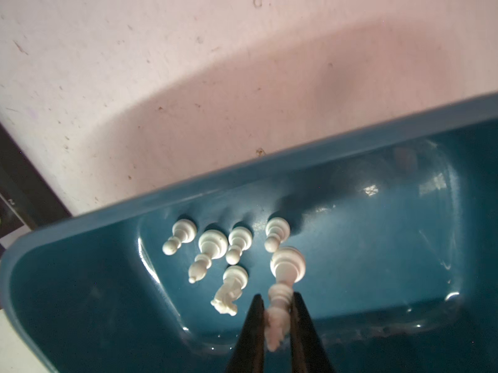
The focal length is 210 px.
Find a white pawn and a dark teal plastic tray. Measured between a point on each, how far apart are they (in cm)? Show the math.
White pawn: at (183, 228), depth ~ 13.9 cm
Dark teal plastic tray: at (432, 206), depth ~ 12.3 cm
Difference across the image ~ 15.4 cm
Depth difference = 13.9 - 12.3 = 1.6 cm
Straight-line distance = sqrt(difference across the image**2 + depth difference**2) = sqrt(15.4**2 + 1.6**2) = 15.5 cm
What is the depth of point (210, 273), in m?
0.157
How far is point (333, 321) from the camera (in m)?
0.160
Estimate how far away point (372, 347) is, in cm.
15.6
